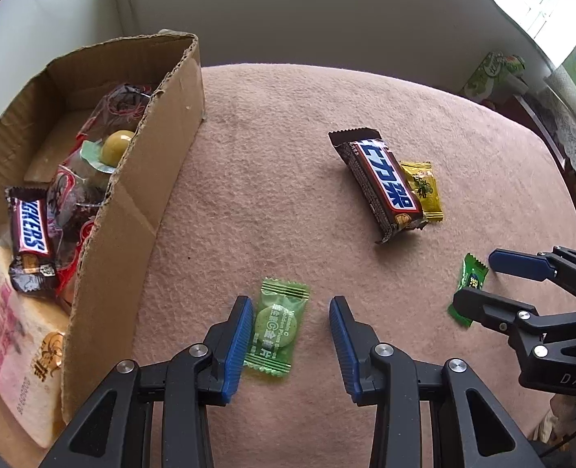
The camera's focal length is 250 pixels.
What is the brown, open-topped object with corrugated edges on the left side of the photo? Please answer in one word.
Box
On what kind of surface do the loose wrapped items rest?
A pinkish-beige, fabric-like surface
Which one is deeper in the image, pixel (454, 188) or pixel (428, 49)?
pixel (428, 49)
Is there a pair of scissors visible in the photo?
No, there is not.
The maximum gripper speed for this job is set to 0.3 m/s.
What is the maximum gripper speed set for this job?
0.3 m/s
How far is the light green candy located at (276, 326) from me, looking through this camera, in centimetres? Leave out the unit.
11.5
